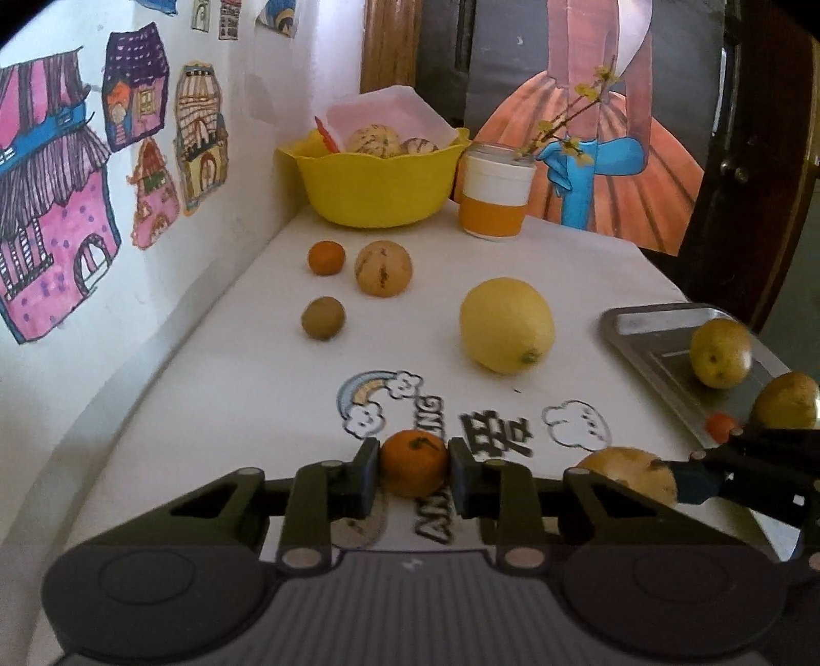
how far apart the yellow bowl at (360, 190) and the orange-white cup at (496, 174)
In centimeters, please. My estimate is 14.6 cm.
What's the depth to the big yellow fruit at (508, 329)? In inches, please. The big yellow fruit at (508, 329) sits about 7.8 in away.
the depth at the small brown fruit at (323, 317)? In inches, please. About 9.1 in.
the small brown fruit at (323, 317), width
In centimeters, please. Just about 2.9 cm.
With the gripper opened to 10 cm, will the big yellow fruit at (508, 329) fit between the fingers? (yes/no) Yes.
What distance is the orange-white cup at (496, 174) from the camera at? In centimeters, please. I'd estimate 36.4 cm.
